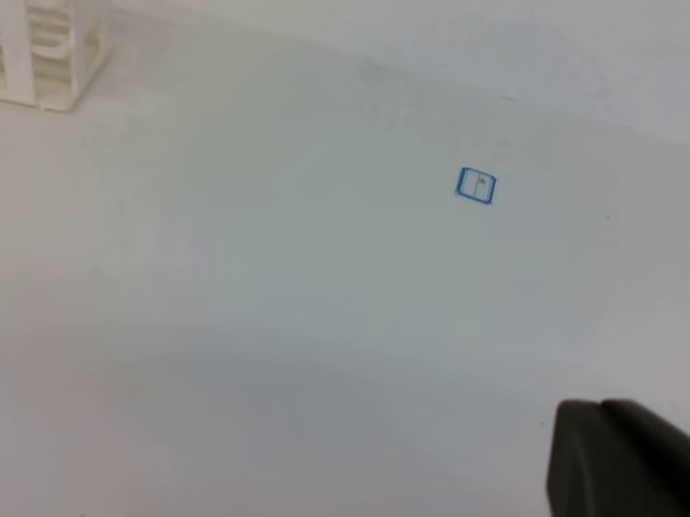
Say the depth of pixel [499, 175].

~46.2 centimetres

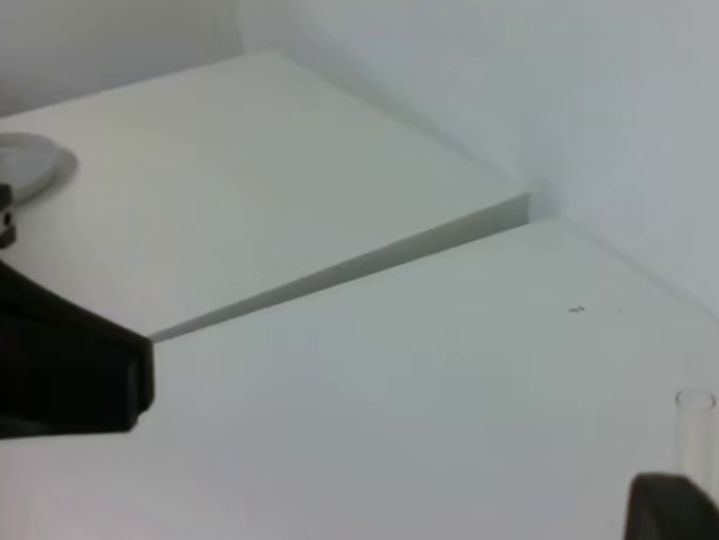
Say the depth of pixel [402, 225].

~83.4 centimetres

